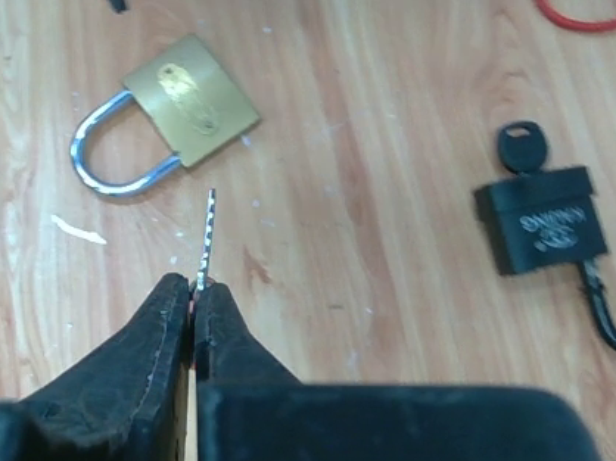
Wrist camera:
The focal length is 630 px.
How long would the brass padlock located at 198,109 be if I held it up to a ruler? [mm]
100 mm.

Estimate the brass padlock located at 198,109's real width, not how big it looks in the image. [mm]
61 mm.

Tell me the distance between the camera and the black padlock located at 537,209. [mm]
315 mm.

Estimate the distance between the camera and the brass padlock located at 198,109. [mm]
349 mm.

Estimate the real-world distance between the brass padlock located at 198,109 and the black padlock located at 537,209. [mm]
183 mm.

